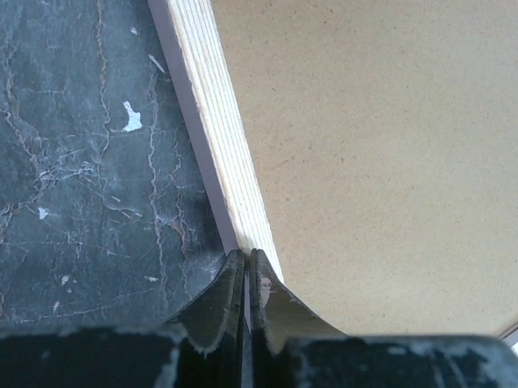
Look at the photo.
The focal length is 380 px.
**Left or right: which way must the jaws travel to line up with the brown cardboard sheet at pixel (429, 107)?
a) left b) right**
b) right

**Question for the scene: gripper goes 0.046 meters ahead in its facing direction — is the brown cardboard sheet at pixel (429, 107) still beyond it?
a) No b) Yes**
b) Yes

